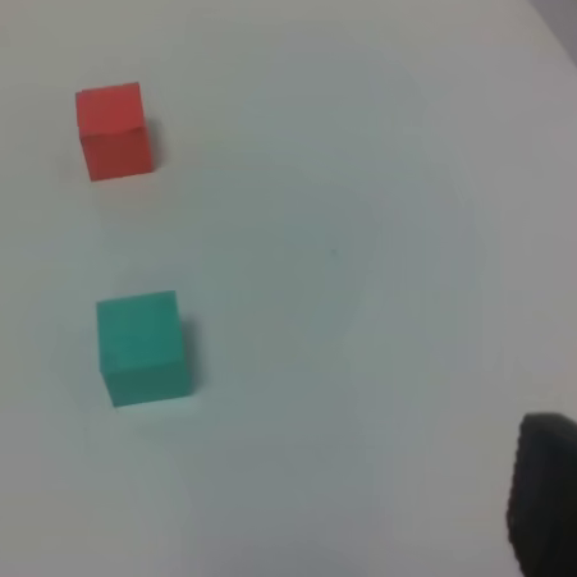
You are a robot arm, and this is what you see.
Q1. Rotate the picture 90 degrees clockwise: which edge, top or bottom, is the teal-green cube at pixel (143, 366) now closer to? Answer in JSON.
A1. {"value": "top"}

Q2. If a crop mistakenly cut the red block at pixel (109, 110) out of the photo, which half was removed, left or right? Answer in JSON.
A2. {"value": "left"}

